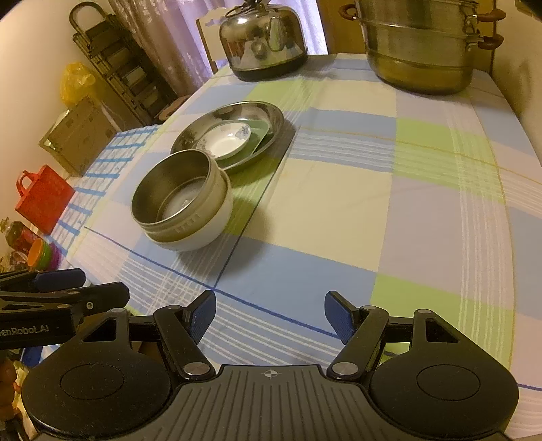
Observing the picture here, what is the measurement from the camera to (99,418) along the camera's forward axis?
0.107 ft

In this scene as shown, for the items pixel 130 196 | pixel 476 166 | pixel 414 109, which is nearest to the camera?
pixel 476 166

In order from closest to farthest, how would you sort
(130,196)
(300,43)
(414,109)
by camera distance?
1. (414,109)
2. (130,196)
3. (300,43)

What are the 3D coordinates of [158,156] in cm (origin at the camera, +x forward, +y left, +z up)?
(50.1, 24.6, 17.3)

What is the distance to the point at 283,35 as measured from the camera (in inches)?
17.87

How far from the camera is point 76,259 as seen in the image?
1.318 ft

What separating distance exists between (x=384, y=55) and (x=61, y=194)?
5.489 ft

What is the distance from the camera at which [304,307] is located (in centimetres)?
24.9

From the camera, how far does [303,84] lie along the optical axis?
0.516 m

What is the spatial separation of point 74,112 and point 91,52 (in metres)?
0.769

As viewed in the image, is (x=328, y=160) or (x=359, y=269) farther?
(x=328, y=160)

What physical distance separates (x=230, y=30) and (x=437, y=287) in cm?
69.4

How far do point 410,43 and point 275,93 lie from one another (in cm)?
32.3

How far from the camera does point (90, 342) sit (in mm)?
58

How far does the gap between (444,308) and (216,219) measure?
0.258 m

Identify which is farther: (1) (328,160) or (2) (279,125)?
(2) (279,125)

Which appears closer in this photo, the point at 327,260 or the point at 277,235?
the point at 327,260

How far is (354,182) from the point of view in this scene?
0.318m

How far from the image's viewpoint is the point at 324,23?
523 mm

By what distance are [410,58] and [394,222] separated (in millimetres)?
346

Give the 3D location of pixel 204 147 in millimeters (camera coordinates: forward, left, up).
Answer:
(439, 121, 162)

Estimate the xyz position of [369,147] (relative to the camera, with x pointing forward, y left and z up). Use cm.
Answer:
(34.5, -14.9, 13.2)

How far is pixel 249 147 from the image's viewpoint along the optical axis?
0.407 metres
